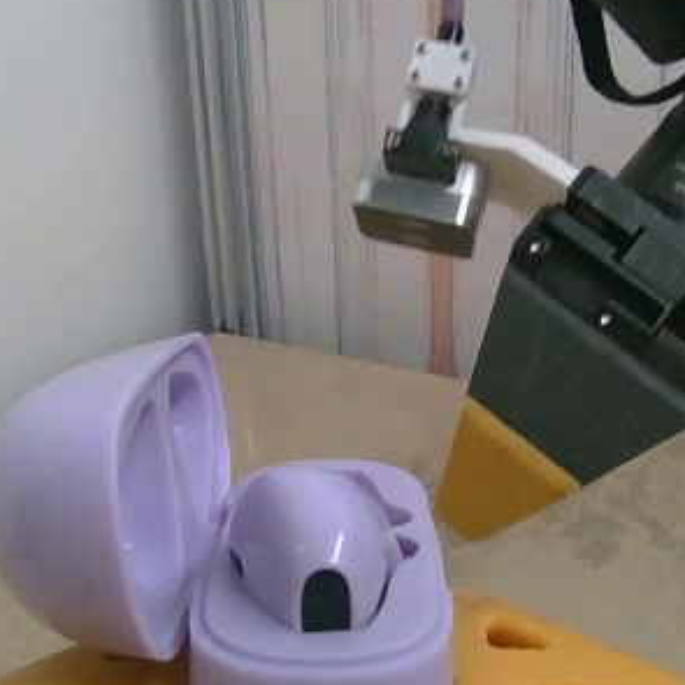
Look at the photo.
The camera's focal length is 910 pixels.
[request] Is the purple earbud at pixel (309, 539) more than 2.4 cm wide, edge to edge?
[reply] No.
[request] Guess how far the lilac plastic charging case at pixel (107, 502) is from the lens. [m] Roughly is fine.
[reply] 0.07 m.
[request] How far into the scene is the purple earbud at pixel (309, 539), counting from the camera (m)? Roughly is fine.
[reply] 0.07 m.
